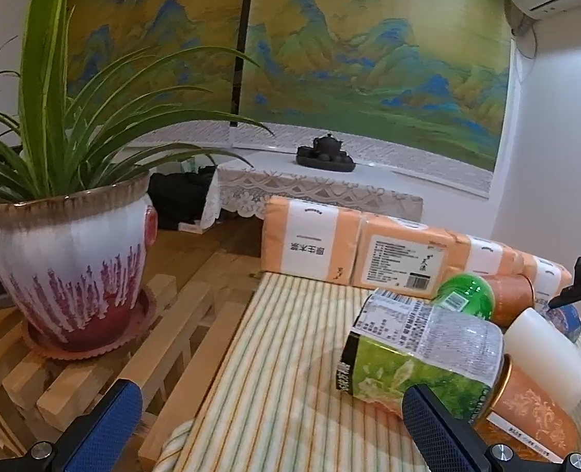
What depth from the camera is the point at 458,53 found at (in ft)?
4.475

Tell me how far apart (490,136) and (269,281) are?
5.720ft

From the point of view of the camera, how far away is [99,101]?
168.6 cm

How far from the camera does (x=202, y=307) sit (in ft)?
1.137

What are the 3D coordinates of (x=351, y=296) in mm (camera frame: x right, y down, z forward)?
(71, 67, 354)

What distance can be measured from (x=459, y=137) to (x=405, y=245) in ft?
5.058

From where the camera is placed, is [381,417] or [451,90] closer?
[381,417]

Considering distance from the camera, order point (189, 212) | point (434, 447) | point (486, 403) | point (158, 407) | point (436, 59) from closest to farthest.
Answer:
1. point (434, 447)
2. point (486, 403)
3. point (158, 407)
4. point (189, 212)
5. point (436, 59)

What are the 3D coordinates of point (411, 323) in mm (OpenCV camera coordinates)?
(75, 51, 179)

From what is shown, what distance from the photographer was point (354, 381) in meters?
0.183

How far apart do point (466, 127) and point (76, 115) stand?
1804 millimetres

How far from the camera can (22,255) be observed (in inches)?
6.30

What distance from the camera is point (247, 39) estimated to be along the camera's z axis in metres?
1.505

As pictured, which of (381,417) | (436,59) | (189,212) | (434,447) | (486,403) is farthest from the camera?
(436,59)

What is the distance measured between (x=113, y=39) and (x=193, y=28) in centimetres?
58.3

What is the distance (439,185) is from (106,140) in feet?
5.699

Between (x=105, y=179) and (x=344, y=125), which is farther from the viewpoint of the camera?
(x=344, y=125)

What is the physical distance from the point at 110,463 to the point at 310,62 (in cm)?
177.9

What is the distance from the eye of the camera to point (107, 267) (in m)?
0.203

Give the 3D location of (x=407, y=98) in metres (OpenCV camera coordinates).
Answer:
(0.622, -0.754, 1.515)

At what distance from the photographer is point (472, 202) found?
162.8cm

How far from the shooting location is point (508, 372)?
0.488 feet

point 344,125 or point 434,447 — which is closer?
point 434,447
